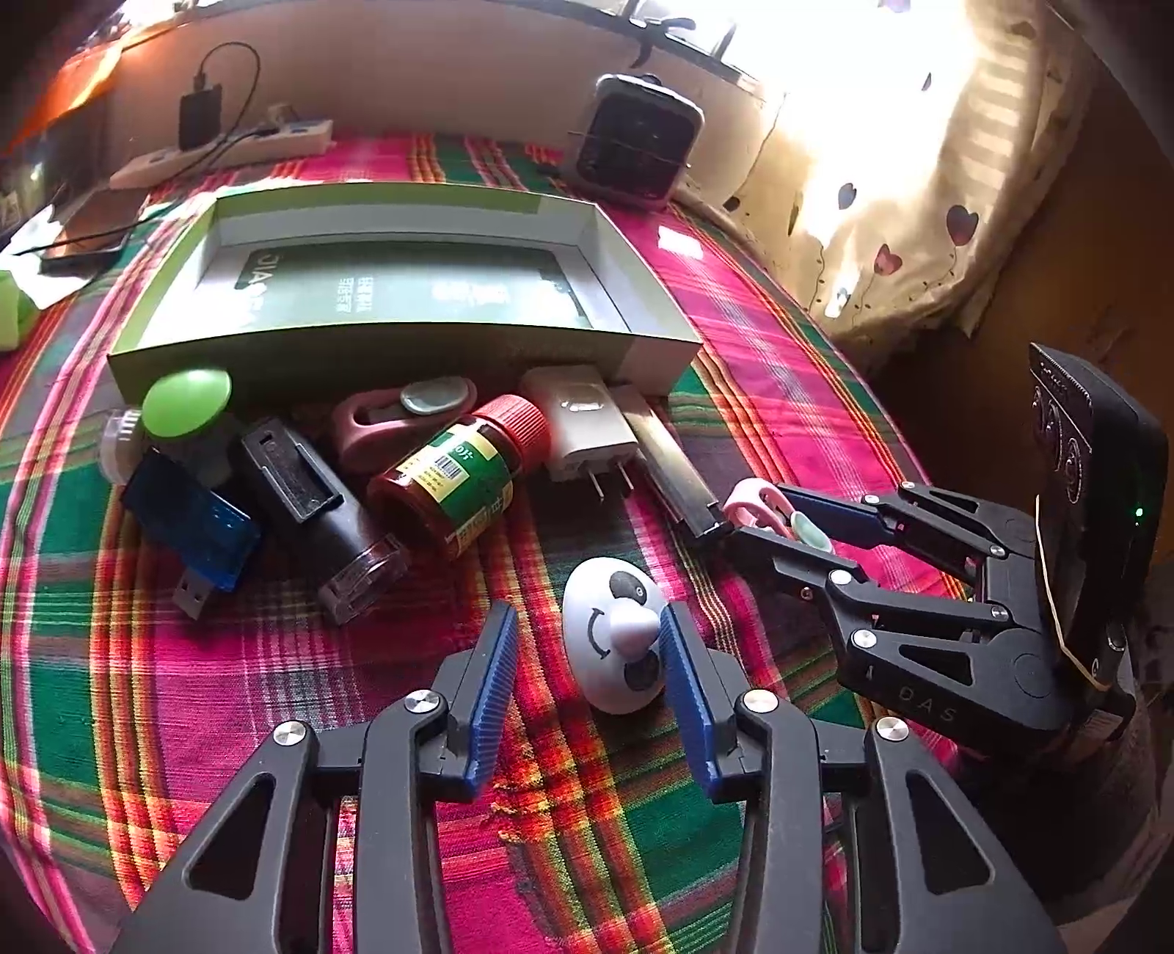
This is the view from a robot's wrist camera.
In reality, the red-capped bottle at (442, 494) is 2.8 cm wide.
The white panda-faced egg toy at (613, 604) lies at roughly 12.0 cm from the camera.
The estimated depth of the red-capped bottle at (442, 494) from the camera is 10.8 cm.
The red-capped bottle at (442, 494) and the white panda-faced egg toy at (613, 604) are 5.4 cm apart.
